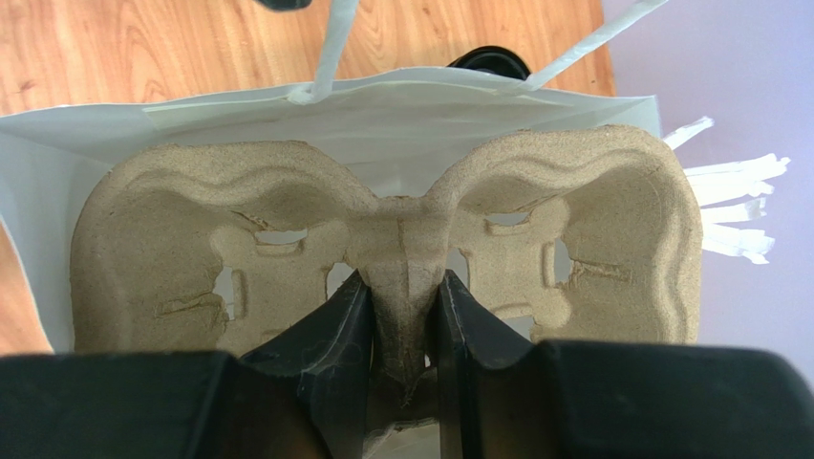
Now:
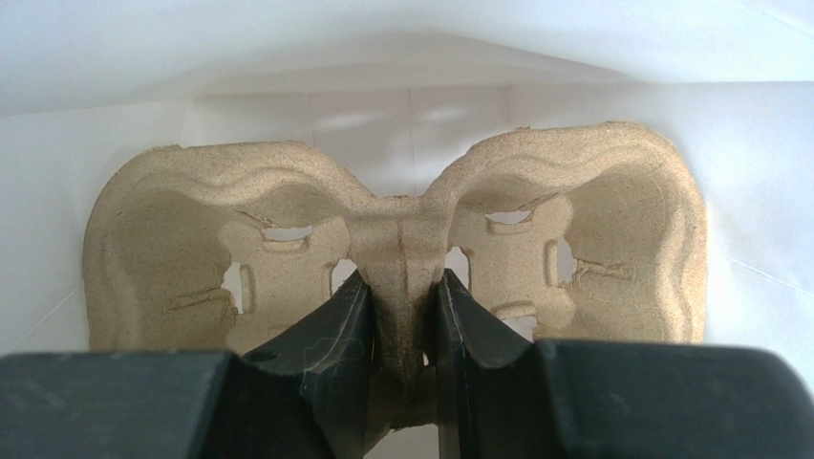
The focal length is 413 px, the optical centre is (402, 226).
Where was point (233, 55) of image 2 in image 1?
hidden
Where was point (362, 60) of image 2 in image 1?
hidden
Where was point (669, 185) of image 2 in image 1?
moved
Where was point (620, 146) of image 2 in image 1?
moved
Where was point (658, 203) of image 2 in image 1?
moved
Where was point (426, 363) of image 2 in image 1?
moved
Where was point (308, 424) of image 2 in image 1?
on the gripper
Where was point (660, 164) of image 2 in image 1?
moved
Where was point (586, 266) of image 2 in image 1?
moved
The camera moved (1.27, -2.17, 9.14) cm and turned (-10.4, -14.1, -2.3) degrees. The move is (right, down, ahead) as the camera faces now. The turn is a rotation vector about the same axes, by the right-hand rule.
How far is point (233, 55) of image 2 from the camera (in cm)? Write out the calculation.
Same point in image 1: hidden, so can't triangulate
Depth by eye: about 26.4 cm
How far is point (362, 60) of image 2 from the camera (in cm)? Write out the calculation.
Same point in image 1: hidden, so can't triangulate
Depth by eye: about 27.7 cm
